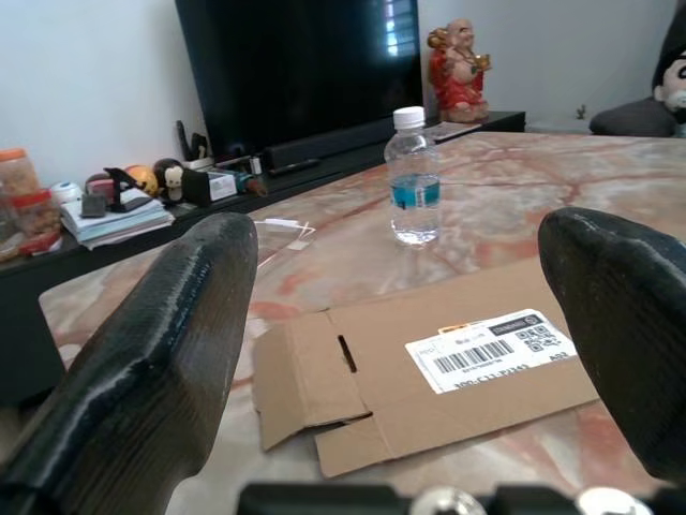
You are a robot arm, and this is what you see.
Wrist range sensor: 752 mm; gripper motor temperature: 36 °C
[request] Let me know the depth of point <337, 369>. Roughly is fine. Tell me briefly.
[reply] The depth is 27 cm.
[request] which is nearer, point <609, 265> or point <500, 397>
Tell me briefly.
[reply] Point <609, 265>.
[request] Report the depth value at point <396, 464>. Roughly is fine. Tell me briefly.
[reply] The depth is 21 cm.
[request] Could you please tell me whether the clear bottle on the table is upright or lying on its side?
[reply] The bottle is standing upright.
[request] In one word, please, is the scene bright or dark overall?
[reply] Bright
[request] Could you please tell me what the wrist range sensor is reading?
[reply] 752 mm
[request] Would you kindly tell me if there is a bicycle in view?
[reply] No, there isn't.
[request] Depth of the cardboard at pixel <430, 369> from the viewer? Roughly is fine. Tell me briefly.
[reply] Around 26 cm.
